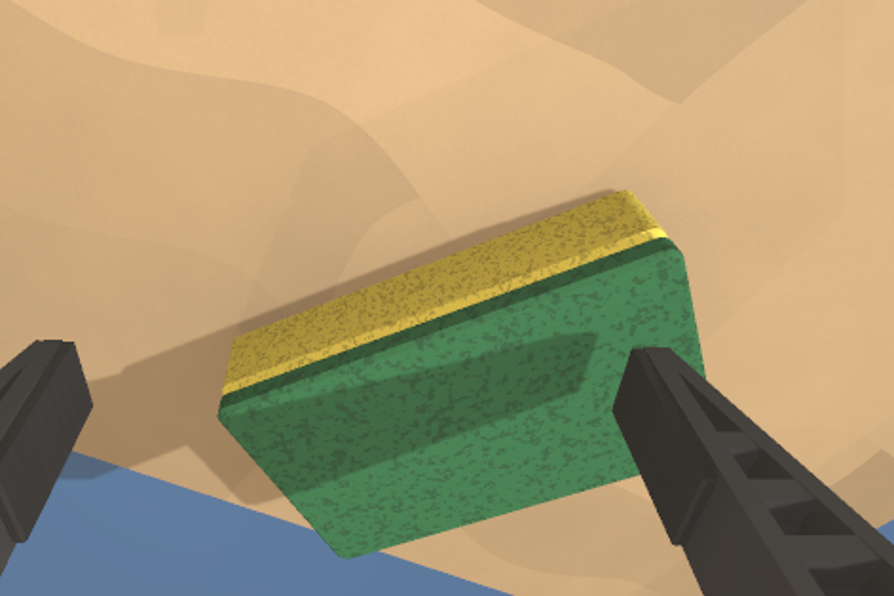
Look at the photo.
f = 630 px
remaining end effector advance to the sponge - 7 mm
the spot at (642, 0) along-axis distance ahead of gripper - 32 mm
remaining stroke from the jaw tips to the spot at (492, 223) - 32 mm
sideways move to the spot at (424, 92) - right: 13 mm
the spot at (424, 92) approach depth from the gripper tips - 31 mm
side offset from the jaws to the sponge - right: 21 mm
